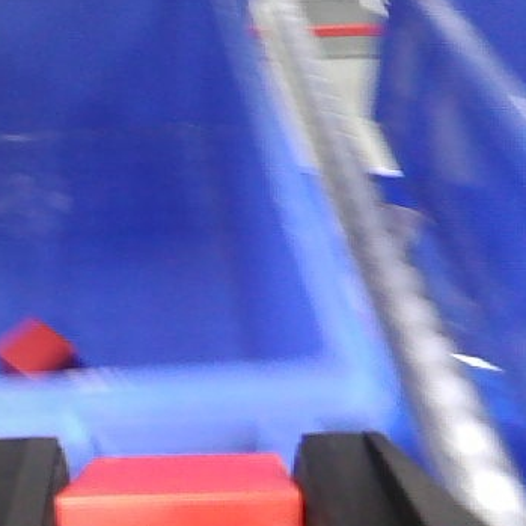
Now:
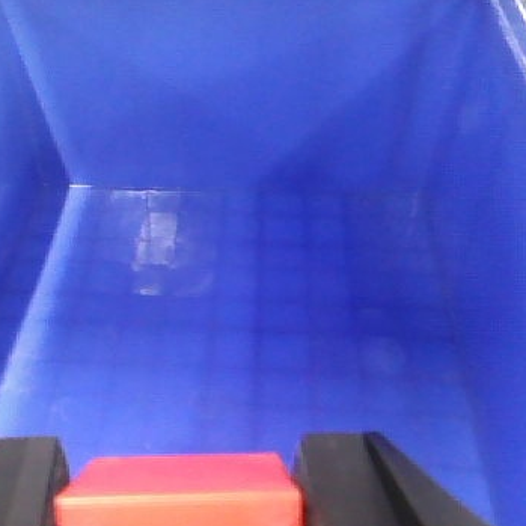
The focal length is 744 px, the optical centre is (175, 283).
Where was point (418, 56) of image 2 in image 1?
[165, 8]
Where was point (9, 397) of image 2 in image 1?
out of view
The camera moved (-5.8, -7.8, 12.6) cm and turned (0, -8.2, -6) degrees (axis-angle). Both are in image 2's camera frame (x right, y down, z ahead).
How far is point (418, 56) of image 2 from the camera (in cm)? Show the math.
Same point in image 1: (165, 8)
Lens distortion: small
With the camera's turn undone = (165, 8) rotated by (0, 8.2, 6) degrees = (301, 11)
Parallax in x = 301 - 418 = -117 px
Pixels from centre = 301 - 175 = 126 px
Depth = (focal length · move right - pixels from centre · move ahead) / parallax = (744 · (-5.8) - 126 · 12.6) / (-117) = (-4315.2 - 1587.6) / (-117) = -5902.8 / (-117) = 50.5 cm
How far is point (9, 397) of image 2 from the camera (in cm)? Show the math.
Same point in image 1: out of view, so can't triangulate
Depth by eye ≈ 46.1 cm
